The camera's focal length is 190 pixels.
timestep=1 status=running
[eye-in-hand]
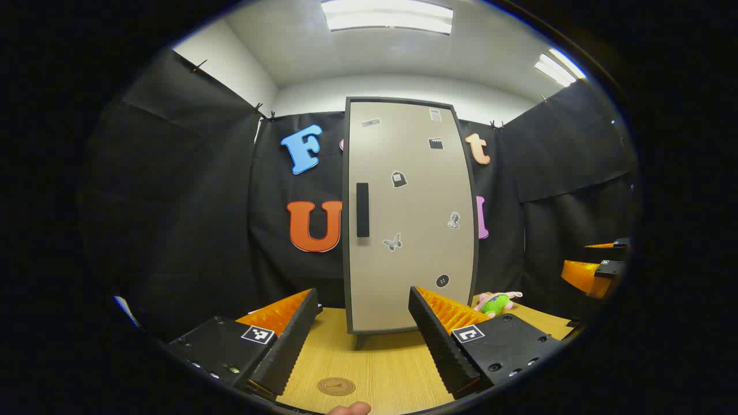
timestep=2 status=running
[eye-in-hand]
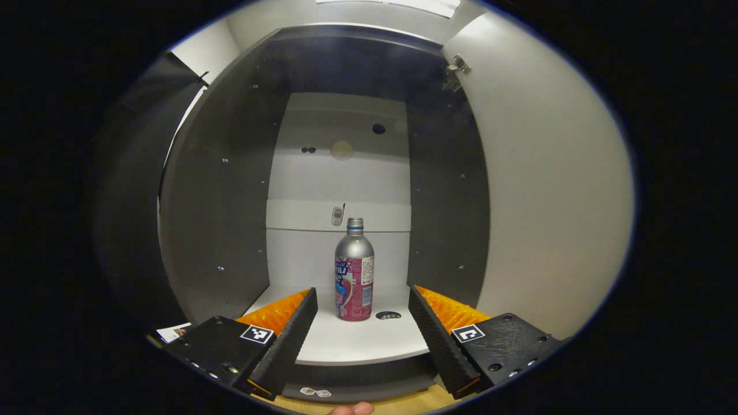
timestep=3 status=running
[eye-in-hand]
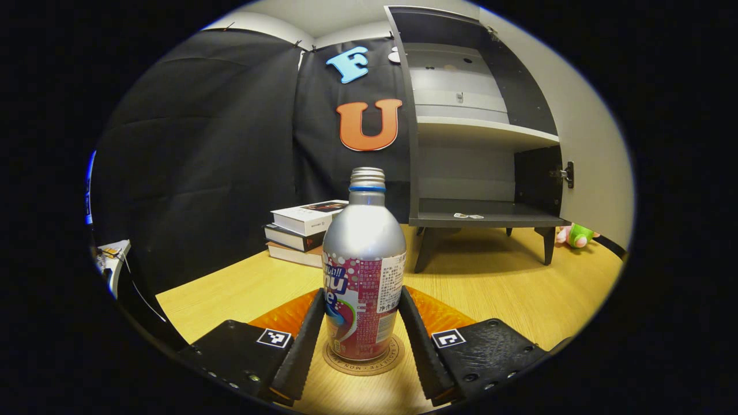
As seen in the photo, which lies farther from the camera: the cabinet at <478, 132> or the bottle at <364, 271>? The cabinet.
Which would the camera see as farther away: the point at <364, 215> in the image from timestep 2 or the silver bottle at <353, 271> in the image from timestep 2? The point at <364, 215> in the image from timestep 2.
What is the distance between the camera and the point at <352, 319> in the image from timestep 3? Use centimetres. 10.3 centimeters.
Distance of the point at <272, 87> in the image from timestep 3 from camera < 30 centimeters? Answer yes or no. No.
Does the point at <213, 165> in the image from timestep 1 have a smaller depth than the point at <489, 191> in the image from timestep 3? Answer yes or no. No.
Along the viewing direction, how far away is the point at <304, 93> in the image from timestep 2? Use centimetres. 42.4 centimeters.
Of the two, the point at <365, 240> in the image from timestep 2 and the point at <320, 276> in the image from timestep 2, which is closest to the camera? The point at <365, 240> in the image from timestep 2.
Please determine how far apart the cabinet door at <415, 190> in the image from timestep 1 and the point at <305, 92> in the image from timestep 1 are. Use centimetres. 194.6 centimeters.
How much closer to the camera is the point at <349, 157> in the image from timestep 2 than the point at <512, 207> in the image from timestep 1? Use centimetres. 47.8 centimeters.
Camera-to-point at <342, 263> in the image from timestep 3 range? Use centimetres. 10.3 centimeters.
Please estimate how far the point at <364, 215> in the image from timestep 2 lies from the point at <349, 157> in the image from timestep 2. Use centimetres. 16.7 centimeters.
